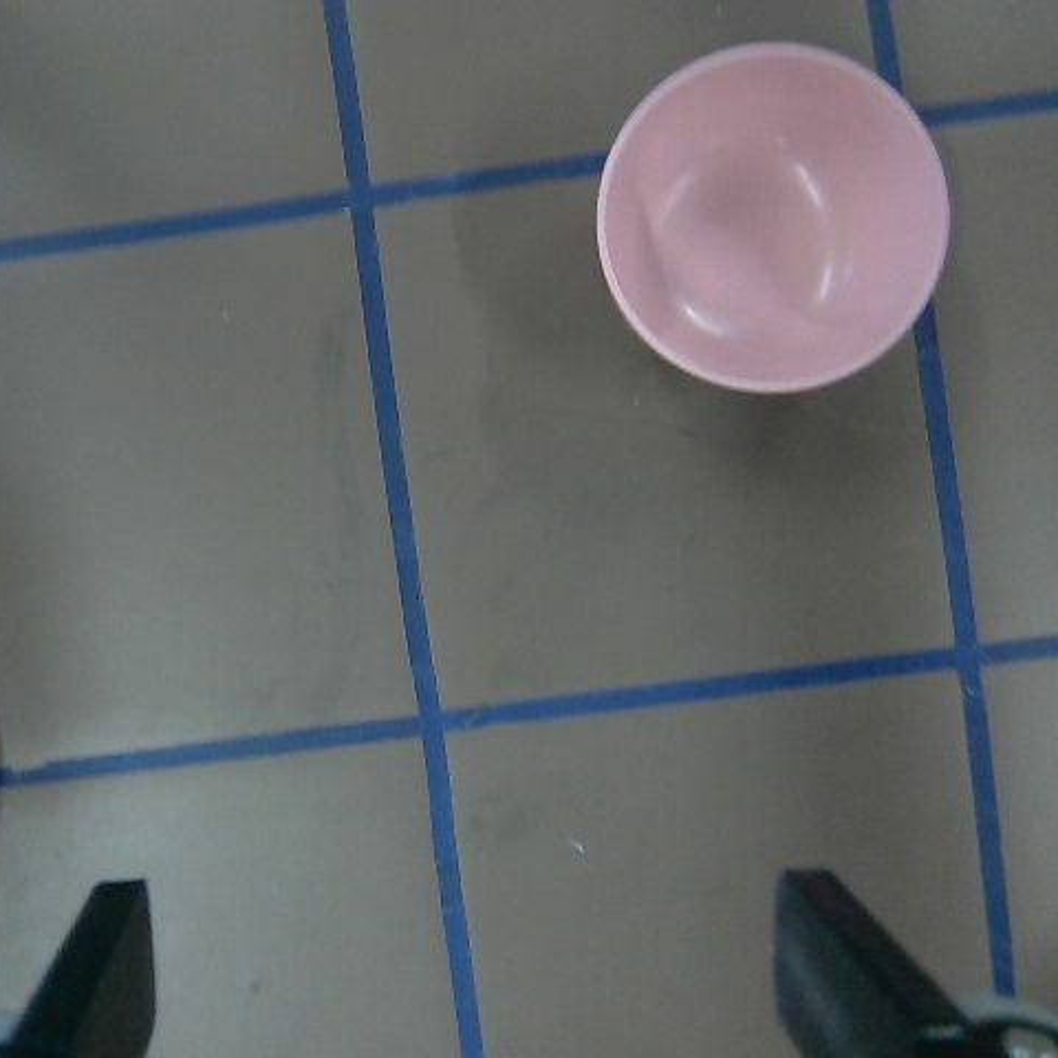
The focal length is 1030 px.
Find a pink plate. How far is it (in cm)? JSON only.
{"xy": [776, 203], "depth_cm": 44.5}
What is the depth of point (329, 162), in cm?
45.8
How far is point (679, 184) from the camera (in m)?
0.447
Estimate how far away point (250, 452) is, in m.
0.461
